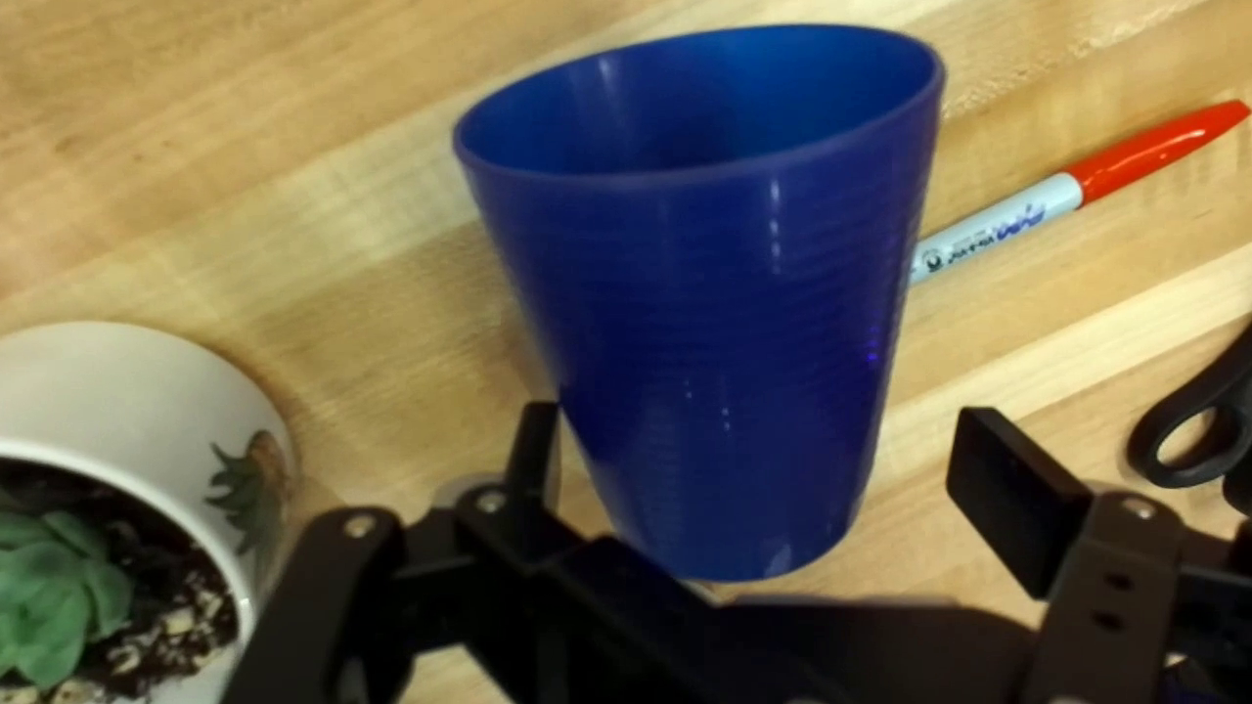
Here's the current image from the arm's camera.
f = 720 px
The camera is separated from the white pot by 13.5 centimeters.
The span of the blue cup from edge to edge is 6.7 centimeters.
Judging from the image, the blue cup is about 10.5 centimeters long.
